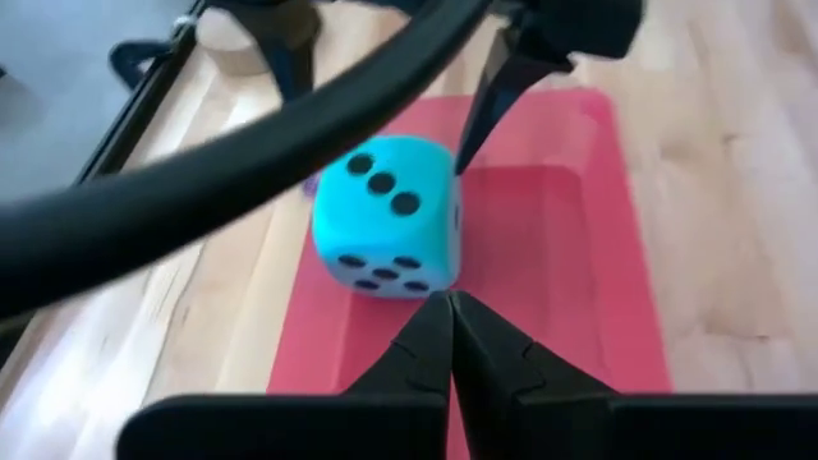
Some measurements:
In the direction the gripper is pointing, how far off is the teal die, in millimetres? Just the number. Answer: 130
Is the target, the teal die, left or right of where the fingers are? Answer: left
